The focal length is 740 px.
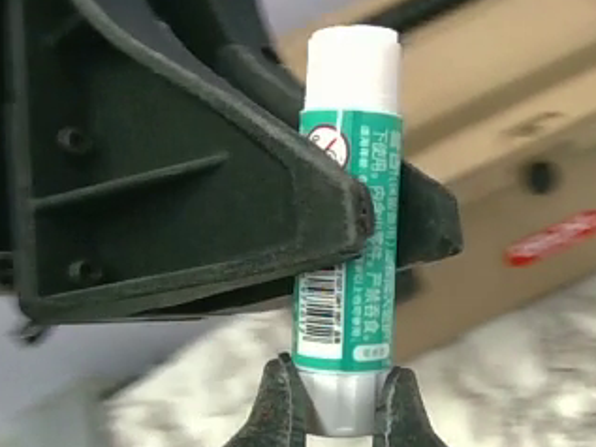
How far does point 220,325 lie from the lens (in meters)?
0.772

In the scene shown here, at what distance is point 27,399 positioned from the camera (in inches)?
31.47

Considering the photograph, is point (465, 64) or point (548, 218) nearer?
point (465, 64)

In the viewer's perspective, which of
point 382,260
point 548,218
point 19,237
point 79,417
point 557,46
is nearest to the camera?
point 382,260

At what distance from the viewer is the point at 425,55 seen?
51.1 centimetres

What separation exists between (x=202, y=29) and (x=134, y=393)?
0.618m

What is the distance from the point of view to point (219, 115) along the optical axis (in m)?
0.141

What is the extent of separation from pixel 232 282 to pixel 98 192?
0.041 m

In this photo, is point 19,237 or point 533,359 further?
point 533,359

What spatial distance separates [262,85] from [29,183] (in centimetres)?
5.6

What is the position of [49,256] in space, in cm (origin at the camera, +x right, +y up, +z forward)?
(-5.2, -0.7, 16.4)

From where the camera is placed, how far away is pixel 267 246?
0.130 m

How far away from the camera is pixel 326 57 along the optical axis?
0.442 feet

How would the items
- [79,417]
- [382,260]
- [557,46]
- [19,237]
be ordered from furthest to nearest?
[79,417]
[557,46]
[19,237]
[382,260]

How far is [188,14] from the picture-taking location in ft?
0.659

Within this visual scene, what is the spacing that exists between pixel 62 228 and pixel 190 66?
4.7 cm

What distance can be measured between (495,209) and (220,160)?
1.292ft

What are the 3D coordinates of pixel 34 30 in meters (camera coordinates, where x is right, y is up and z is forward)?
(-0.057, 0.042, 0.173)

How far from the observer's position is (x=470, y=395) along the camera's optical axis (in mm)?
553

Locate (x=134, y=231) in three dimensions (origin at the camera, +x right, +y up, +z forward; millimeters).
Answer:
(-34, -2, 159)

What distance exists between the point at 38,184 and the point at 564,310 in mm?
489

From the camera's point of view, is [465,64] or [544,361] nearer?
[465,64]

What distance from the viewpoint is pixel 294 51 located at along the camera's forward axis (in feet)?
2.007
